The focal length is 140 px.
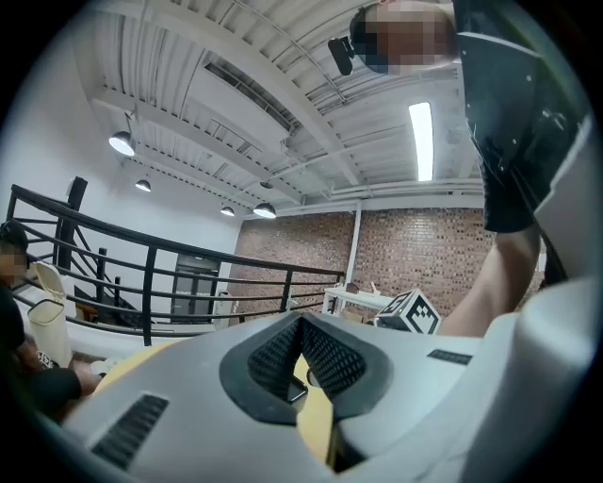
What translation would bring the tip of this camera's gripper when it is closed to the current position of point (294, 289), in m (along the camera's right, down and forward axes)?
(-0.363, 1.820, 5.310)

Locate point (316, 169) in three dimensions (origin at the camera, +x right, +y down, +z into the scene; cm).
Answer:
(38.4, -220.1, 405.5)

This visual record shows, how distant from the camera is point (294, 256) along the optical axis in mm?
5834

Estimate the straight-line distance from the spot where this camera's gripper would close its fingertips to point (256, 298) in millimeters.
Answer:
2084

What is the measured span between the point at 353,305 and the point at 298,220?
3983mm

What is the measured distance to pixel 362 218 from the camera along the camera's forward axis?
430.5 cm

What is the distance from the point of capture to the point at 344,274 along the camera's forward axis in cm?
420.5

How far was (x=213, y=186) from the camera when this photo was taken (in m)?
5.61

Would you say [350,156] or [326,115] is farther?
[350,156]

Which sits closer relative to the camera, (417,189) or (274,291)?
(417,189)

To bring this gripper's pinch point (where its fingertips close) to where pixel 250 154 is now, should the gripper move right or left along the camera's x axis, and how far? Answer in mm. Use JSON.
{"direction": "left", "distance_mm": 1641}

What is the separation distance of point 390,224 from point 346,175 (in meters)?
1.88

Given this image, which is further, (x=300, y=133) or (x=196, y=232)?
(x=196, y=232)

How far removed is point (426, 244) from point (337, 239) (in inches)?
105.03

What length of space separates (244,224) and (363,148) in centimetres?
839.8

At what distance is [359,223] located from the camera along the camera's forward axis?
4.19 metres

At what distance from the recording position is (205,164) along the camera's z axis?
457.2cm

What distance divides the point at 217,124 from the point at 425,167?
15.444 feet

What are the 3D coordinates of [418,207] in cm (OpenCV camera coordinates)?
(320.1, -95.8, 326.9)

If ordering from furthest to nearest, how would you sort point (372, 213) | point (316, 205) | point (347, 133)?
point (316, 205) > point (372, 213) > point (347, 133)

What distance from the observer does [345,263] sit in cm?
440.6

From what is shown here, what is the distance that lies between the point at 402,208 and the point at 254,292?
7324 millimetres

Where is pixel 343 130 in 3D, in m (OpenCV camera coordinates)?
(0.859, -2.388, 2.553)

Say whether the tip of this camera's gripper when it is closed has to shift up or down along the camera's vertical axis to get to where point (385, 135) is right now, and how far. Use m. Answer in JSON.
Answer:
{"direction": "up", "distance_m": 2.290}

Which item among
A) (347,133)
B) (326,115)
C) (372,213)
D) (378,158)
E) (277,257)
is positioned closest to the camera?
(326,115)

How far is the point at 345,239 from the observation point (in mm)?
4596

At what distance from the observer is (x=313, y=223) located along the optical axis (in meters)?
5.58
